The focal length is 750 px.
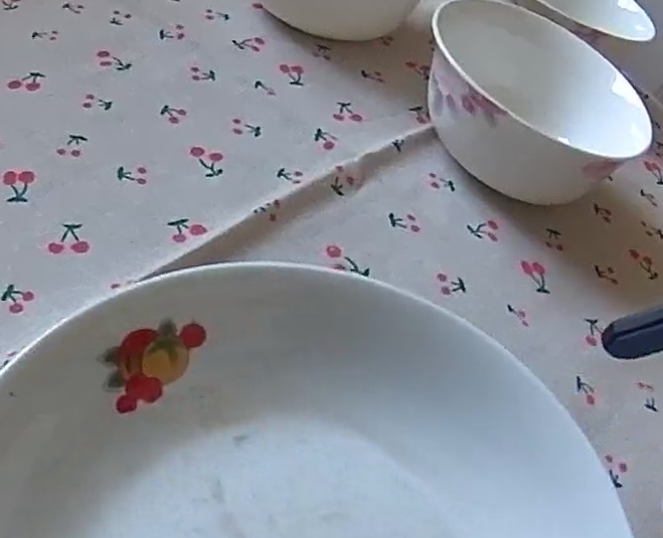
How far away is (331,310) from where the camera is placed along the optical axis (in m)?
0.200

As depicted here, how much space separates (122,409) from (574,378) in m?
0.180

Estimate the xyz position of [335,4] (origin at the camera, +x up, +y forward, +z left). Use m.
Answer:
(0.127, 0.348, -0.007)

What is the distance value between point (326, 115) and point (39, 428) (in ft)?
0.737

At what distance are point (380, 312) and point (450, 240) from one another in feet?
0.360

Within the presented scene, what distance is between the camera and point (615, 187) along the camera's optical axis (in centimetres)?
37.7

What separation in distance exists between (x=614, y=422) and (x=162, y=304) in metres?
0.182

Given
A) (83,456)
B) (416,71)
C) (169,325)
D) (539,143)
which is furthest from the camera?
(416,71)

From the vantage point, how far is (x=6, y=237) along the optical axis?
243mm

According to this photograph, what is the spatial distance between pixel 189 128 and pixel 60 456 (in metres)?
0.183

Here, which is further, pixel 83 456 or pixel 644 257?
pixel 644 257

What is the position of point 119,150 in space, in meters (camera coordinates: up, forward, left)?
(0.048, 0.286, 0.081)

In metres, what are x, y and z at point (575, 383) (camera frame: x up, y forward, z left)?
(-0.039, 0.275, -0.095)

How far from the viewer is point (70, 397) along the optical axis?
158 millimetres

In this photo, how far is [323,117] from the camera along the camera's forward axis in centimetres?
33.6

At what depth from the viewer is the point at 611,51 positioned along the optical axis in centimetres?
39.0

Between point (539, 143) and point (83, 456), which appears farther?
point (539, 143)

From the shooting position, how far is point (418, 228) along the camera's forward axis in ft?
0.990

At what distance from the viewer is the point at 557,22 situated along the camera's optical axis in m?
0.381

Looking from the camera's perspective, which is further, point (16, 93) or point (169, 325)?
point (16, 93)

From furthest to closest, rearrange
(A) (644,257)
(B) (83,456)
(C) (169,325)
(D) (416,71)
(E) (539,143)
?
1. (D) (416,71)
2. (A) (644,257)
3. (E) (539,143)
4. (C) (169,325)
5. (B) (83,456)

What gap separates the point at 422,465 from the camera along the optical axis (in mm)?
200

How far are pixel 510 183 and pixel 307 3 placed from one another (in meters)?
0.129
